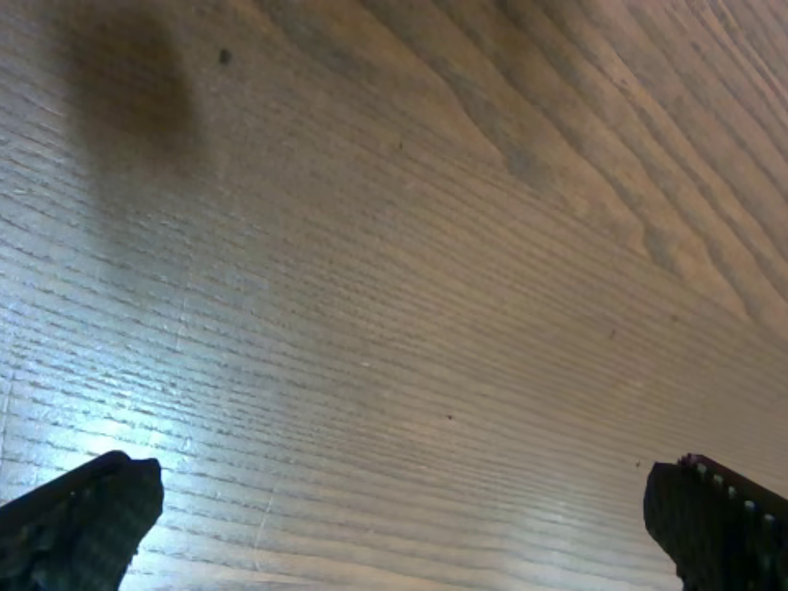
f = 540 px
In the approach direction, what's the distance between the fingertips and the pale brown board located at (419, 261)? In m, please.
0.102
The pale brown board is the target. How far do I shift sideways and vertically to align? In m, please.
right by 0.005, up by 0.001
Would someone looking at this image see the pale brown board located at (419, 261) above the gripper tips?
yes
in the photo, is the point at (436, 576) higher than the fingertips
no
